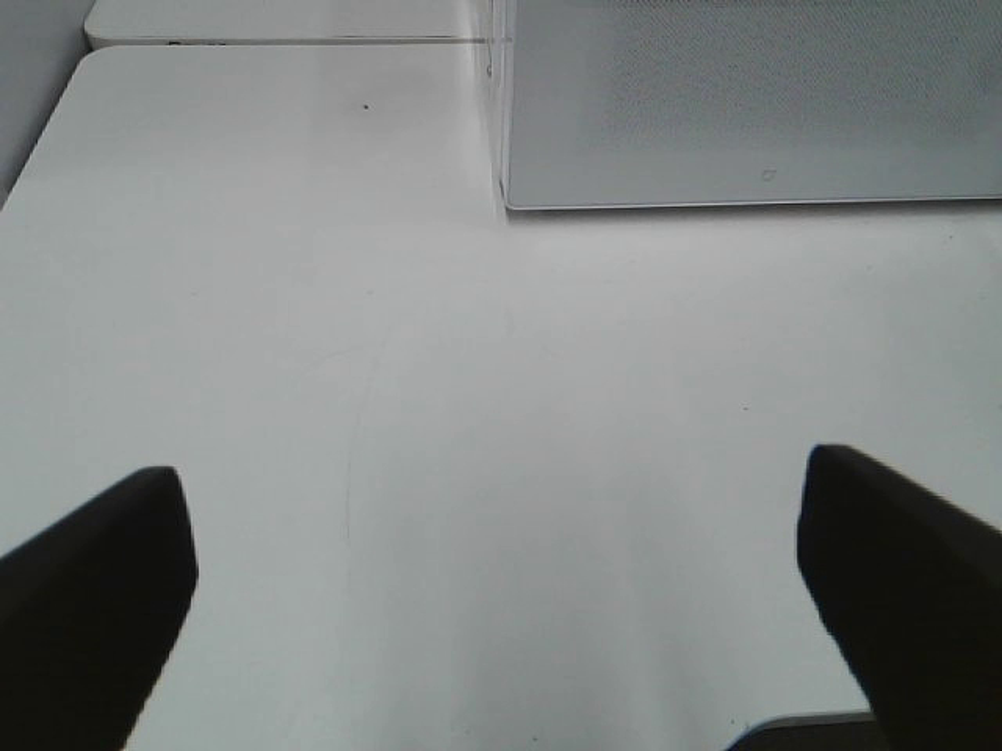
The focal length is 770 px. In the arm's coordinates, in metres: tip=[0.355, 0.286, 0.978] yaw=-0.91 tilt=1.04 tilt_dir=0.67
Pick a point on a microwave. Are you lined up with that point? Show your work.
Microwave: pixel (631, 102)
Where the gripper would land if it went straight down: below the image
Error right in the image ≈ 0.082 m
Error up in the image ≈ 0.357 m
Image right, in the arm's axes = (cos(yaw), sin(yaw)) = (cos(-0.91), sin(-0.91)) = (0.614, -0.790)
Image up, in the arm's axes = (-sin(yaw), cos(yaw)) = (0.790, 0.614)
Move = error right × image right + error up × image up = 0.082 × (0.614, -0.790) + 0.357 × (0.790, 0.614) = (0.332, 0.154) m
Goal = tip + move = (0.355, 0.286) + (0.332, 0.154) = (0.687, 0.440) m
Distance to move = √(0.332² + 0.154²) = 0.366 m
Lined up (within 0.02 m)? 0.366 ≥ 0.02, so no
